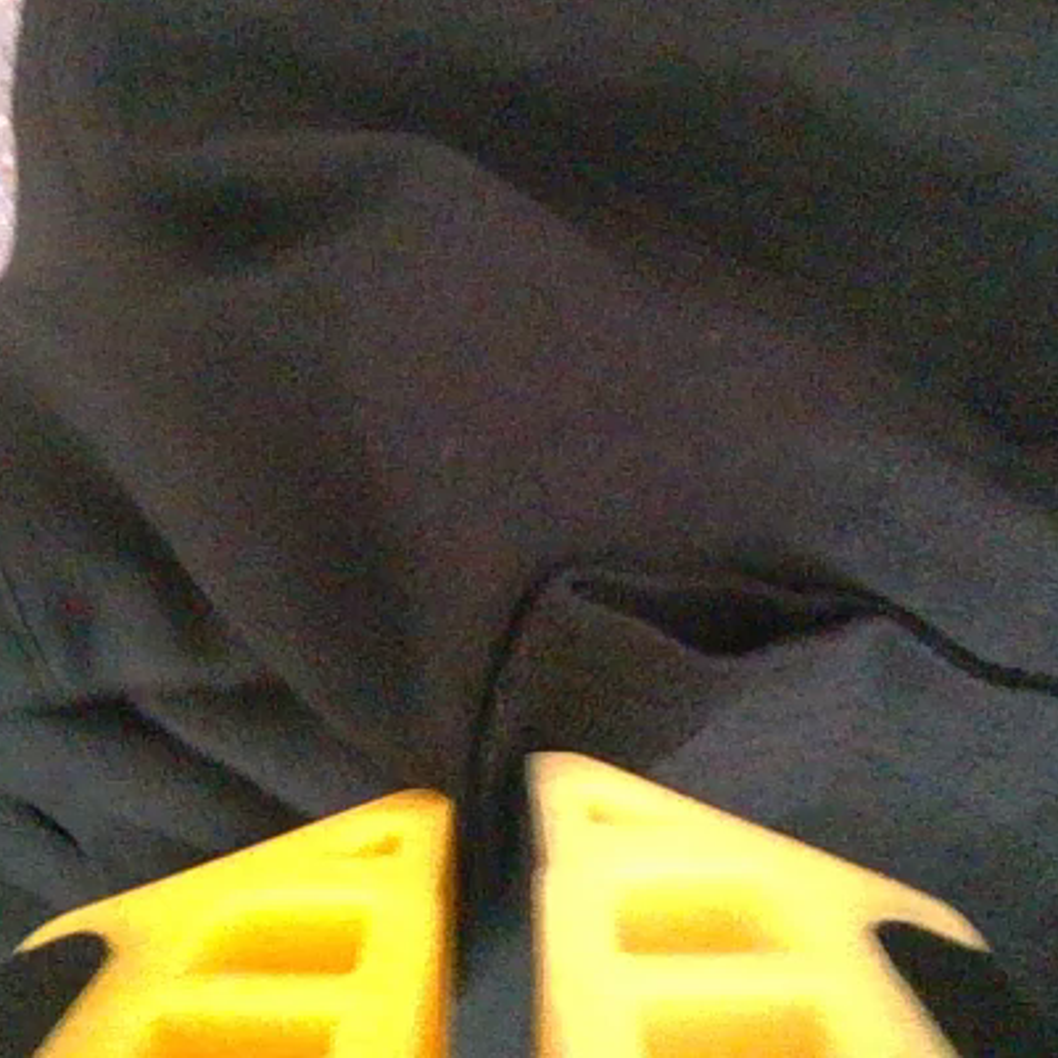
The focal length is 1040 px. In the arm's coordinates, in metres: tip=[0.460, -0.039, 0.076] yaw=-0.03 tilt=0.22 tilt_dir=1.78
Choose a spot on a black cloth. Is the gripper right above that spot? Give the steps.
Black cloth: pixel (666, 286)
Going straight down, the gripper lands at: (506, 636)
Error right in the image ≈ 0.020 m
Error up in the image ≈ 0.042 m
Image right, in the arm's axes = (cos(yaw), sin(yaw)) = (cos(-0.03), sin(-0.03)) = (1.000, -0.030)
Image up, in the arm's axes = (-sin(yaw), cos(yaw)) = (0.030, 1.000)
Move = error right * image right + error up * image up = 0.020 * (1.000, -0.030) + 0.042 * (0.030, 1.000) = (0.021, 0.041) m
Target = tip + move = (0.460, -0.039) + (0.021, 0.041) = (0.481, 0.002) m
Distance to move = sqrt(0.021^2 + 0.041^2) = 0.046 m
Lined up (within 0.02 m)? 0.046 >= 0.02, so no
